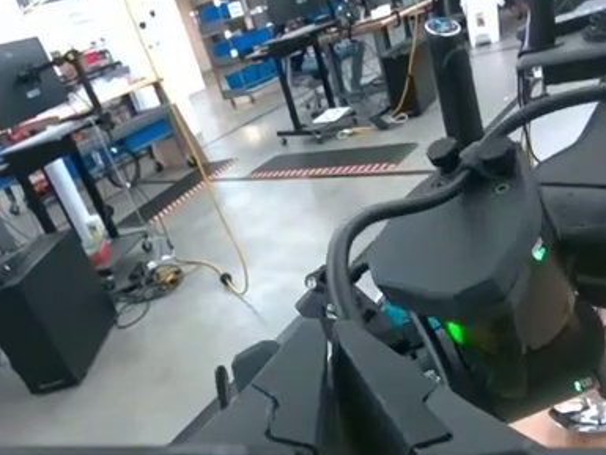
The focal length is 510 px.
How far away from the viewer does the point at column 148, row 314 sit in inches? Format: JSON
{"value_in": 107.1}
What distance is the point at column 424, row 337 from the camera at in inches? Format: JSON
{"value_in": 9.3}
What's the distance from my viewpoint to the point at column 446, row 375 in inches? Format: JSON
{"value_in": 9.2}
Estimate the camera's range to the point at column 413, row 384. [inches] Format: JSON
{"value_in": 2.9}
